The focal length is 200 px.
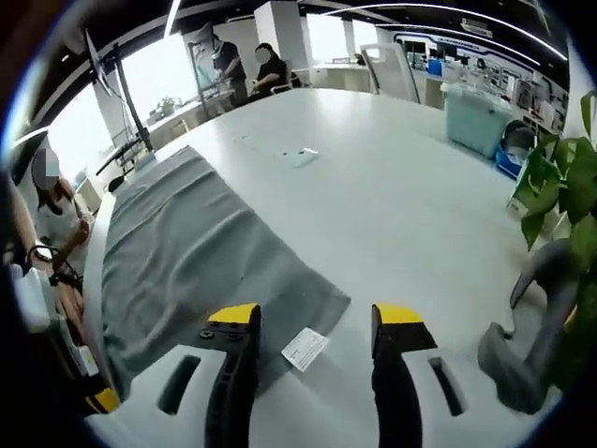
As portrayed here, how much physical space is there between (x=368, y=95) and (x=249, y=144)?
0.579 m

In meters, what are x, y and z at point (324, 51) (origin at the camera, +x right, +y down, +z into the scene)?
(0.578, -4.311, 3.509)

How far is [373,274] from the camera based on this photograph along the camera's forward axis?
0.584 feet

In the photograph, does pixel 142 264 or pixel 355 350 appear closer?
pixel 355 350

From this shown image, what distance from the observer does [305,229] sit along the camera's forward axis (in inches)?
9.16

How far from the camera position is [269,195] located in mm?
289

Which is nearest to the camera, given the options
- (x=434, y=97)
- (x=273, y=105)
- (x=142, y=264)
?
(x=142, y=264)

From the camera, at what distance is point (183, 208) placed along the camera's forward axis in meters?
0.308

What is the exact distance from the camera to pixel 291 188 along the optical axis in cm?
29.0

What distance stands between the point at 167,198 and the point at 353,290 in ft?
1.276

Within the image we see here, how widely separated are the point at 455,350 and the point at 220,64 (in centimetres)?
313.6

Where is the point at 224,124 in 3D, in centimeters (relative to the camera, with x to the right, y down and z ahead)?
(-29.2, -38.1, 66.0)

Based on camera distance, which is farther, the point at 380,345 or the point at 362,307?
the point at 362,307

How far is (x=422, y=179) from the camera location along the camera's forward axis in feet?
0.841

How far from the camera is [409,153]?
1.023ft

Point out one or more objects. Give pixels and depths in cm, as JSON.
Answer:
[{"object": "towel", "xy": [186, 252], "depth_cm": 23.6}, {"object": "table", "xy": [393, 205], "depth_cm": 23.3}, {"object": "label", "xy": [304, 348], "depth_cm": 14.2}]

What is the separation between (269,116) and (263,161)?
1.087 feet

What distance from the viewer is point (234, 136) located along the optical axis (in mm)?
519
